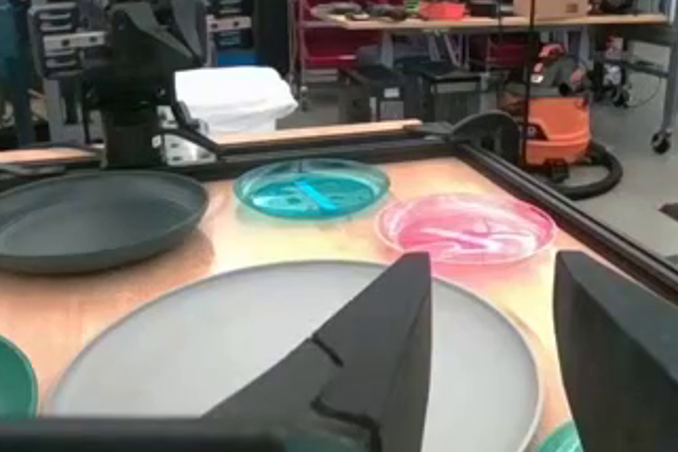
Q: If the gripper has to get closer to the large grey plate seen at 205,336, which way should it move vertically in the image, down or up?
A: down
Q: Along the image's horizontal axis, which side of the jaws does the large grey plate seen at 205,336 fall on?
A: left
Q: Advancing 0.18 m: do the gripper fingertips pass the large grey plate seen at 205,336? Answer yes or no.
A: no
